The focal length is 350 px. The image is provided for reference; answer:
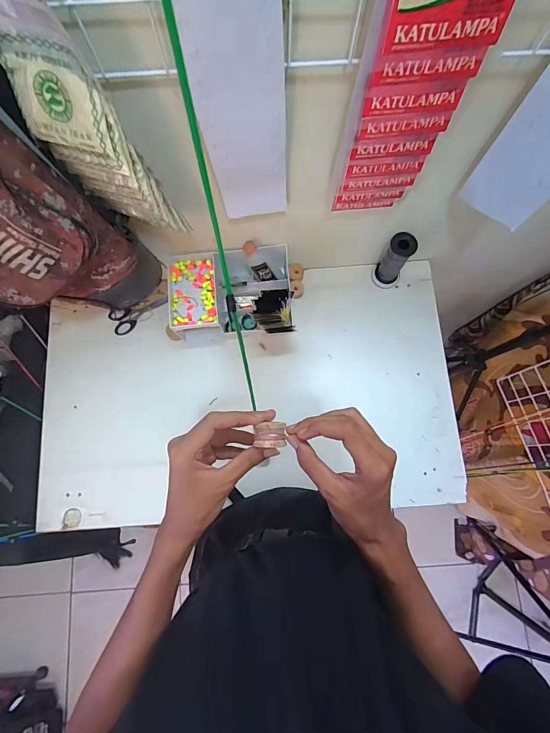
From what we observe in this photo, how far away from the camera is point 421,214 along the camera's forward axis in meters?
0.61

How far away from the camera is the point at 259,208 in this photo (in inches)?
21.47

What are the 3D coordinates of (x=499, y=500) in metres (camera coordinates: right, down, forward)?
(0.689, 0.412, 1.082)

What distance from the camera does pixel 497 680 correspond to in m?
0.30

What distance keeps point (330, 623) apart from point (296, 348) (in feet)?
1.69

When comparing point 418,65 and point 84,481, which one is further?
point 84,481

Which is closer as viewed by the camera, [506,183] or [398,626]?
[398,626]

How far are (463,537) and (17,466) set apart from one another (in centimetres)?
136.5

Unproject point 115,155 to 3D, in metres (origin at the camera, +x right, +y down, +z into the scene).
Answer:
(-0.162, -0.214, 0.358)

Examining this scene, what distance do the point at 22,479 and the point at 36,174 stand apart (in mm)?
565

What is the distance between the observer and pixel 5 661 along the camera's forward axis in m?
1.14

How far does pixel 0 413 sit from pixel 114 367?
0.737 ft

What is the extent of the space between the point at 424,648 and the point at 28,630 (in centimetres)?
143.9

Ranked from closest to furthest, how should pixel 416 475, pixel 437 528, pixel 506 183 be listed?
pixel 506 183
pixel 416 475
pixel 437 528

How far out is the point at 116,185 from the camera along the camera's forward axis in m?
0.40

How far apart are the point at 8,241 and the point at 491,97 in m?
0.58

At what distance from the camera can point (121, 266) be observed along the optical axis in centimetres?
53.3

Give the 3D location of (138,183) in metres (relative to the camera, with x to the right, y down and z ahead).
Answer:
(-0.154, -0.207, 0.399)

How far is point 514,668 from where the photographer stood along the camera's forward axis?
304mm

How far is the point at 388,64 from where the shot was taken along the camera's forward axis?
1.054 feet

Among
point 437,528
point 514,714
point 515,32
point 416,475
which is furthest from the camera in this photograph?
point 437,528

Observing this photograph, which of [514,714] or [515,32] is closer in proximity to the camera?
[514,714]

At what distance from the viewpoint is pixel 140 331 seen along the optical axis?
743 millimetres
